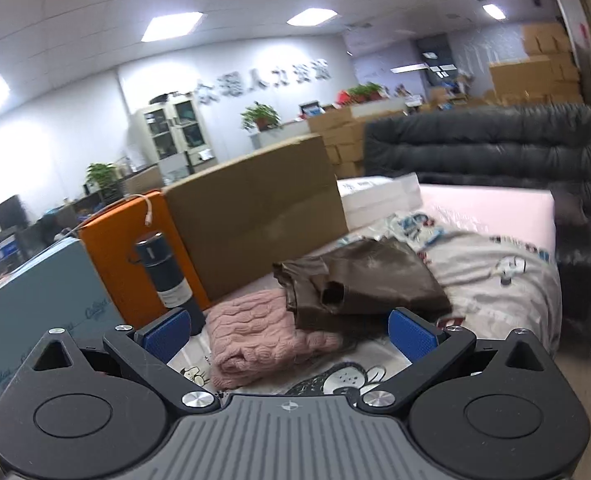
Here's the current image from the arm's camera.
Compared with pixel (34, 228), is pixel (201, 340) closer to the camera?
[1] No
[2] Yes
2
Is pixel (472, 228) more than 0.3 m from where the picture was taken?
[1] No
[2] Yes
2
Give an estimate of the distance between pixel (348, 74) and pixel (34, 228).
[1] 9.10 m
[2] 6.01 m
2
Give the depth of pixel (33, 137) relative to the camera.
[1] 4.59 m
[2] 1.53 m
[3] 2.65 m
3
